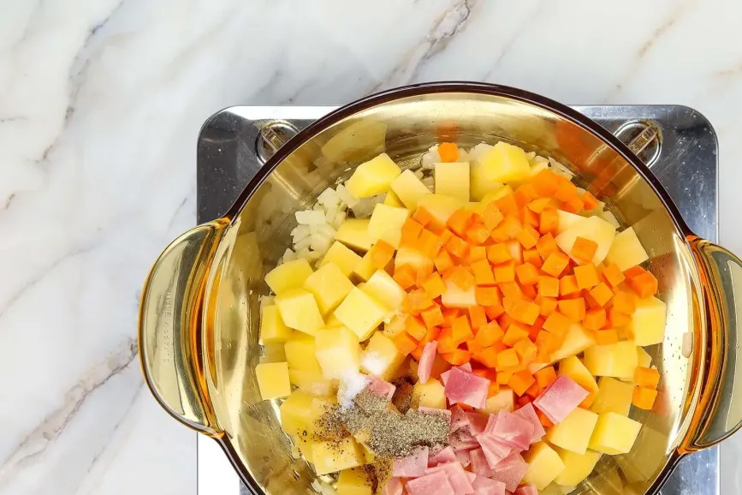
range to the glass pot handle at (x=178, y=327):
44 centimetres.
